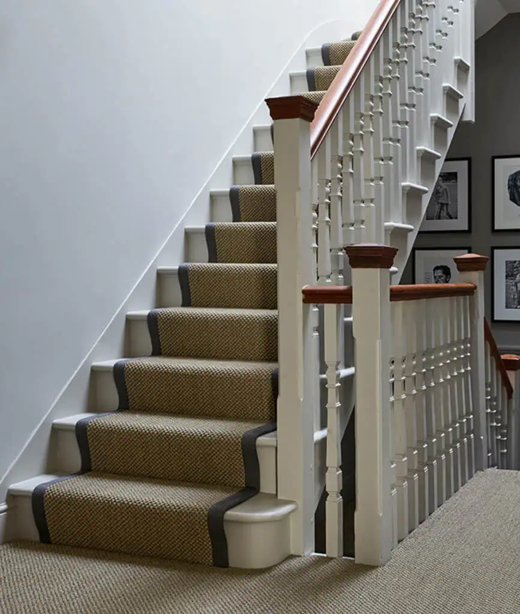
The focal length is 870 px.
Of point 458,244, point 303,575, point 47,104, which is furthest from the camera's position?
point 458,244

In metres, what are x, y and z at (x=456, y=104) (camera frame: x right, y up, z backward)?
(1.07, 1.11, -4.75)

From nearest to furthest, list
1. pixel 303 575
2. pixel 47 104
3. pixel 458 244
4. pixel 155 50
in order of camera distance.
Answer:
pixel 303 575 < pixel 47 104 < pixel 155 50 < pixel 458 244

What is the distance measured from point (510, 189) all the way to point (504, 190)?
4 centimetres

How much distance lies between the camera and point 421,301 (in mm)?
3168

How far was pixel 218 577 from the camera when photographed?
8.30 feet

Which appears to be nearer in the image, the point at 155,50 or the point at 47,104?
the point at 47,104

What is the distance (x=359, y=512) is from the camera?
2682mm

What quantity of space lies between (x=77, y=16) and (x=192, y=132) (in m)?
0.94

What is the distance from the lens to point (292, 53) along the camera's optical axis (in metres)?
5.03

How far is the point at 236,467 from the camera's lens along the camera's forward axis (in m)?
2.84

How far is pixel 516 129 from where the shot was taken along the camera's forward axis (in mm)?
6156

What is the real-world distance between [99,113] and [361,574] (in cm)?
202

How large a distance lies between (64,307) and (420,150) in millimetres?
1880

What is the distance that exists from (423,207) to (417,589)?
2.27 meters

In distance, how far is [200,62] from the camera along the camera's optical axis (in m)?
4.20

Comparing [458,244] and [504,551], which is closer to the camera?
[504,551]

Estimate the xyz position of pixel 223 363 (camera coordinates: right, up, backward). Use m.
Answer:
(-0.14, -0.21, -3.24)

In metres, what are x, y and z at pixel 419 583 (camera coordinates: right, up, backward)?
(0.45, -0.79, -2.47)

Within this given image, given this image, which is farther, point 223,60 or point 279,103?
point 223,60

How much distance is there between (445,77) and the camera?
4.53 meters

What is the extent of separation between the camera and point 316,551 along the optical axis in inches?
153

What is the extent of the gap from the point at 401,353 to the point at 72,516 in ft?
3.99
